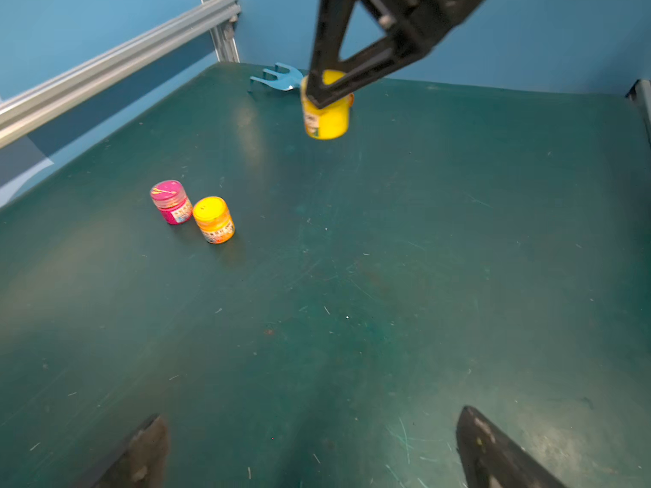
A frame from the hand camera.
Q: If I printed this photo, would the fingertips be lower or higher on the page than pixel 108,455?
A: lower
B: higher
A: B
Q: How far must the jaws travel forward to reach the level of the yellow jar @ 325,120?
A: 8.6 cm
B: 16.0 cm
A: B
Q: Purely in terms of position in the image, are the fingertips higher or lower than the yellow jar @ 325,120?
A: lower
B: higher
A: A
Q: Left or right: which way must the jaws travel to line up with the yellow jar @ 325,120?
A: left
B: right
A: B
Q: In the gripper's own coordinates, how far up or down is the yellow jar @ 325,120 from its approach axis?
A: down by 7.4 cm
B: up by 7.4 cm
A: B
